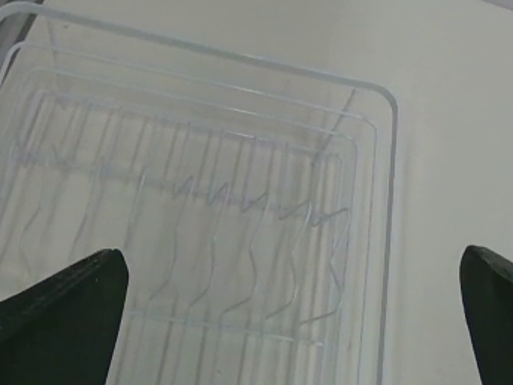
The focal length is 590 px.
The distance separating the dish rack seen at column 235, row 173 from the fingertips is 386 mm.
